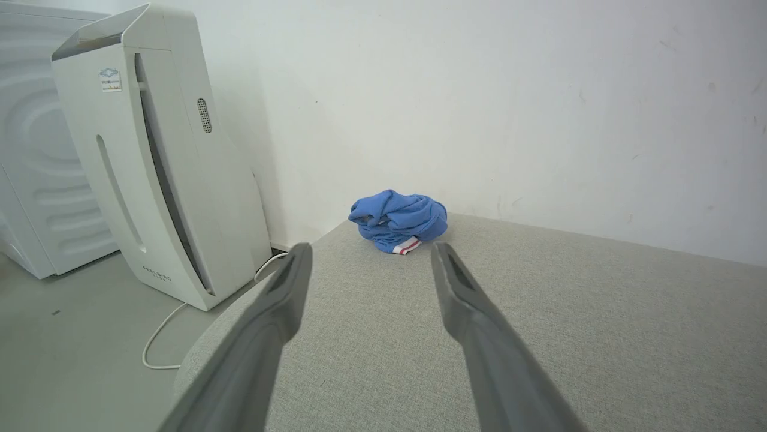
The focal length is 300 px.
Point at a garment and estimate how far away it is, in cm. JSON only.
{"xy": [400, 219], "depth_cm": 40.8}
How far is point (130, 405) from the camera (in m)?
0.63
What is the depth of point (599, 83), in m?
0.54
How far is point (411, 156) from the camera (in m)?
0.78
